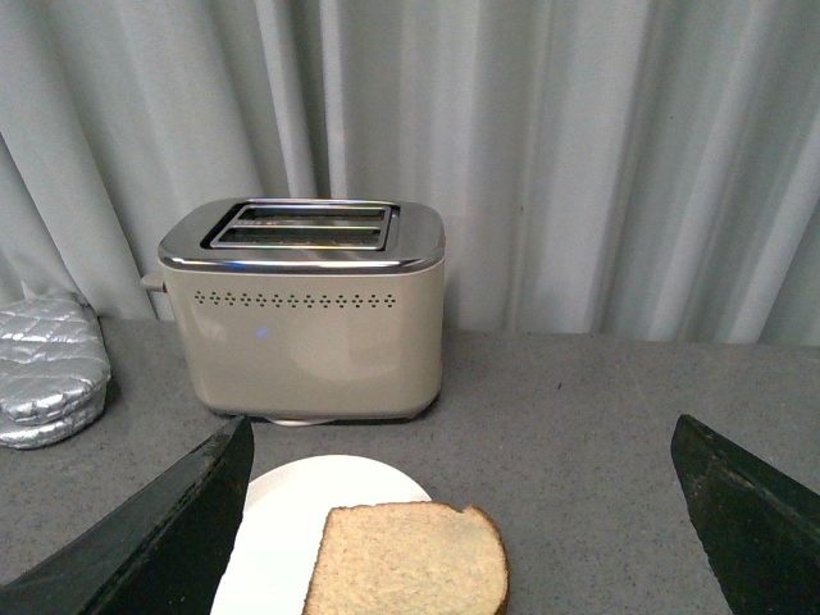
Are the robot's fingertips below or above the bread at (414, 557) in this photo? In the photo, the robot's fingertips are above the bread at (414, 557).
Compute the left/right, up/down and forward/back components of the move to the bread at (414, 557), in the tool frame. In the end effector's own frame, reaching the bread at (414, 557) takes a move of 0.6 cm left, 25.8 cm down and 14.7 cm forward.
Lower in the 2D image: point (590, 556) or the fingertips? In the 2D image, point (590, 556) appears lower than the fingertips.
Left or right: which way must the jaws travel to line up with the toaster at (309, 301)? Left, no doubt.
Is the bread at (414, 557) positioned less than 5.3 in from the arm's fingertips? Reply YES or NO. NO
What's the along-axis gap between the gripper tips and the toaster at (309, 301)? Approximately 29.9 cm.
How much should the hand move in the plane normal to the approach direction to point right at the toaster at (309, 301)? Move the gripper 9.3 cm left and 13.6 cm down.
